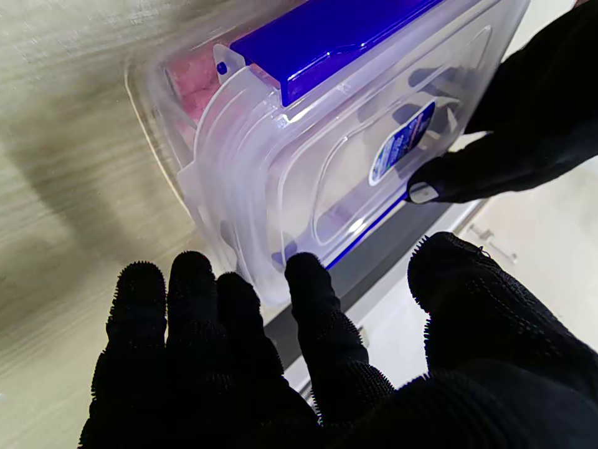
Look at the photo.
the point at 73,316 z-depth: 19.0 cm.
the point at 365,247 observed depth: 58.4 cm.
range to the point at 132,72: 13.1 cm.
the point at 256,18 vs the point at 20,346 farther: The point at 20,346.
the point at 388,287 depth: 54.6 cm.
